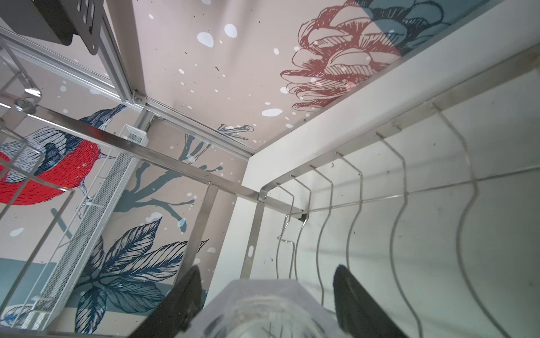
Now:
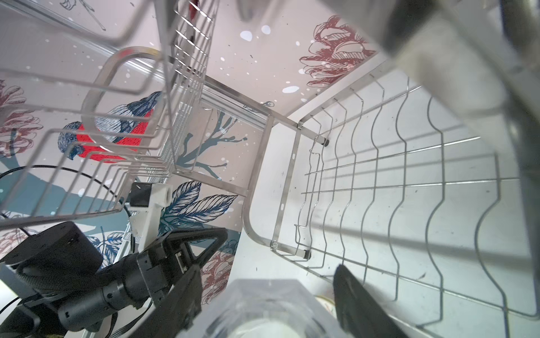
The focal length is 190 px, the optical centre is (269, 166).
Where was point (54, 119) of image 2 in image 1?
out of view
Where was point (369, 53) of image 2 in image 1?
[380, 66]
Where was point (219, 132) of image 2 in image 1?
[186, 161]
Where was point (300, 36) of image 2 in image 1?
[280, 42]
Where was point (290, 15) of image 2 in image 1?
[263, 8]
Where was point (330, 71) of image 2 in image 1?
[323, 92]
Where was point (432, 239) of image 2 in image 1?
out of view
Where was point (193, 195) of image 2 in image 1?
[144, 244]
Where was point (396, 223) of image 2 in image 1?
out of view
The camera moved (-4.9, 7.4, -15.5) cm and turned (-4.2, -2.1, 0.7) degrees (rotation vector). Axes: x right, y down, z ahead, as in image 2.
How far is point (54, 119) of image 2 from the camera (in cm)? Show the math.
Match in image 1: out of view, so can't triangulate
Estimated depth: about 60.8 cm
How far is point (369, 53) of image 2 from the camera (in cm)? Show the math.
Match in image 1: (380, 66)
Lens distortion: small, but non-square pixels can throw off triangulation
Estimated depth: about 42.5 cm
